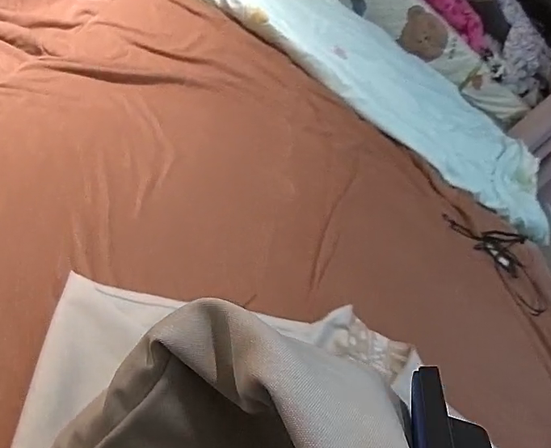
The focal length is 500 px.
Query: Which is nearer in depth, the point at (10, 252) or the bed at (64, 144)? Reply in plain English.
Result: Looking at the point at (10, 252) and the bed at (64, 144), the camera sits closer to the point at (10, 252).
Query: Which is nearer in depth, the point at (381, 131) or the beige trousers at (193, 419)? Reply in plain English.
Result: Looking at the point at (381, 131) and the beige trousers at (193, 419), the camera sits closer to the beige trousers at (193, 419).
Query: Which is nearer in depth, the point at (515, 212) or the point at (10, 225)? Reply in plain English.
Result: Looking at the point at (515, 212) and the point at (10, 225), the camera sits closer to the point at (10, 225).
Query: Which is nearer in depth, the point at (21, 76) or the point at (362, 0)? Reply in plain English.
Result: Looking at the point at (21, 76) and the point at (362, 0), the camera sits closer to the point at (21, 76).
